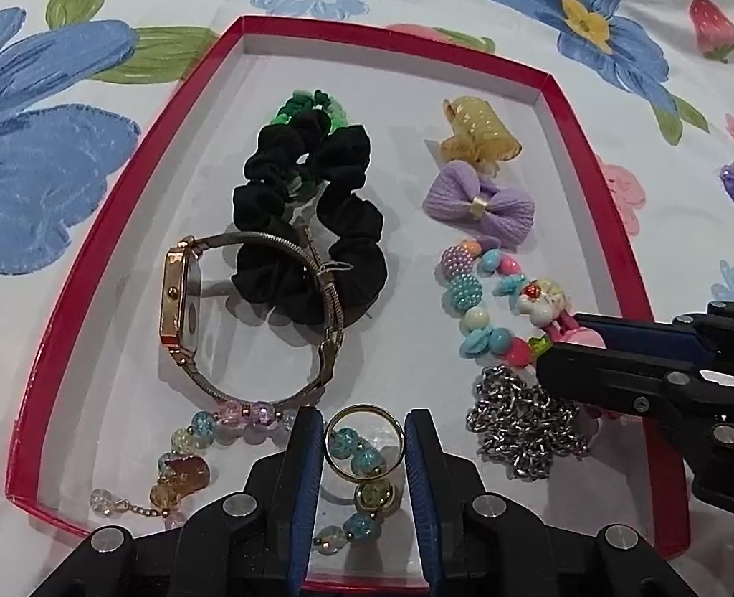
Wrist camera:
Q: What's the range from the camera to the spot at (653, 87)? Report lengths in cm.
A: 37.8
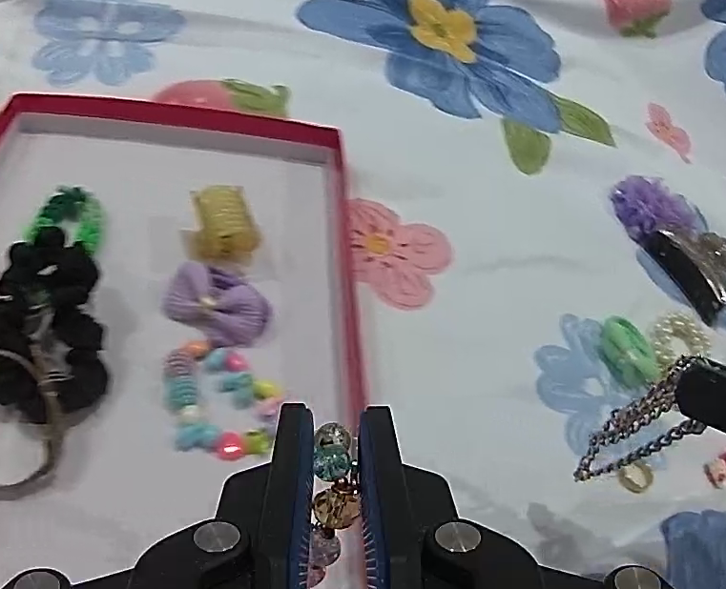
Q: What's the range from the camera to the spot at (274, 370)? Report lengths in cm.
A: 26.9
